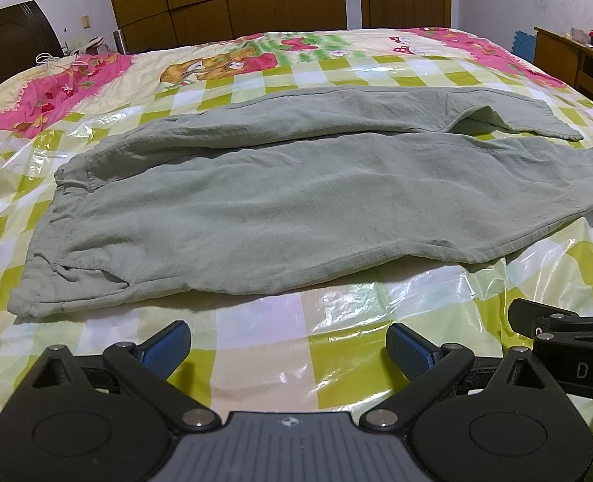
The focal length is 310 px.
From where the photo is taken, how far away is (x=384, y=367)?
15.6 centimetres

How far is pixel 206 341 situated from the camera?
178 mm

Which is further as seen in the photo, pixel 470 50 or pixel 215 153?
pixel 470 50

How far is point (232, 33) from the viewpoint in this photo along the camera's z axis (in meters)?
1.845

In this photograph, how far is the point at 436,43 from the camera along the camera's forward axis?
723 mm

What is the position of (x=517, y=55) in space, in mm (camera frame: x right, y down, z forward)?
(1565, -1324, 1476)

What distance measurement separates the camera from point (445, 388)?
0.227 feet

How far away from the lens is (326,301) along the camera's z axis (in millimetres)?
190

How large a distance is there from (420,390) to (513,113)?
0.475 m

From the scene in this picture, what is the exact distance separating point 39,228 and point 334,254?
0.315 metres

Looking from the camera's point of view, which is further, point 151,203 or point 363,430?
point 151,203

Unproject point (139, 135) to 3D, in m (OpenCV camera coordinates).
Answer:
(-0.174, -0.119, 0.299)

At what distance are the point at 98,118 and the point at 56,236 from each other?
0.355 metres

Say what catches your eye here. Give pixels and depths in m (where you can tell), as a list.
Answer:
- glossy clear plastic sheet [412, 296]
- bed [245, 363]: 0.166 m
- pale green pants [287, 196]: 0.254 m

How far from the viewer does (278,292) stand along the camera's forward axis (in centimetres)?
19.7

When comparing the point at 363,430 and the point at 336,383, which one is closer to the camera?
the point at 363,430

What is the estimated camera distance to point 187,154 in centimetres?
31.6

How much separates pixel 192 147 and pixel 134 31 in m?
2.277
